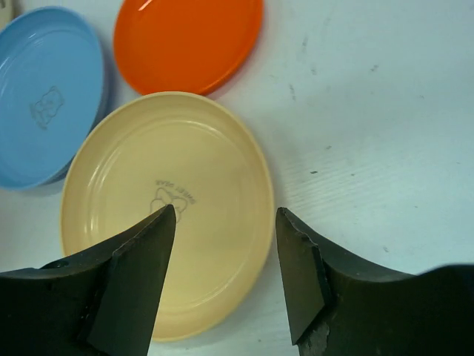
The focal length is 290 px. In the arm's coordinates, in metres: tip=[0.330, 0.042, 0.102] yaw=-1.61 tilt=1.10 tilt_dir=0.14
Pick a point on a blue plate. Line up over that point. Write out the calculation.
Blue plate: at (53, 81)
Where the gripper would land: (260, 221)
Error right in the picture ≈ -0.238 m
Error up in the picture ≈ 0.159 m
Picture right, in the arm's axes = (cos(yaw), sin(yaw)) = (cos(-1.61), sin(-1.61)) = (-0.039, -0.999)
Picture up, in the arm's axes = (-sin(yaw), cos(yaw)) = (0.999, -0.039)
Move = error right * picture right + error up * picture up = -0.238 * (-0.039, -0.999) + 0.159 * (0.999, -0.039) = (0.168, 0.232) m
Goal = tip + move = (0.330, 0.042) + (0.168, 0.232) = (0.498, 0.274) m
Distance to move = sqrt(0.168^2 + 0.232^2) = 0.286 m
Lined up before the move (within 0.02 m)? 0.286 >= 0.02, so no
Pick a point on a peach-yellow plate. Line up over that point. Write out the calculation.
Peach-yellow plate: at (175, 148)
Where the gripper would land: (260, 221)
Error right in the picture ≈ -0.079 m
Error up in the picture ≈ 0.066 m
Picture right, in the arm's axes = (cos(yaw), sin(yaw)) = (cos(-1.61), sin(-1.61)) = (-0.039, -0.999)
Picture up, in the arm's axes = (-sin(yaw), cos(yaw)) = (0.999, -0.039)
Move = error right * picture right + error up * picture up = -0.079 * (-0.039, -0.999) + 0.066 * (0.999, -0.039) = (0.069, 0.076) m
Goal = tip + move = (0.330, 0.042) + (0.069, 0.076) = (0.399, 0.118) m
Distance to move = sqrt(0.069^2 + 0.076^2) = 0.103 m
Lined up before the move (within 0.02 m)? 0.103 >= 0.02, so no
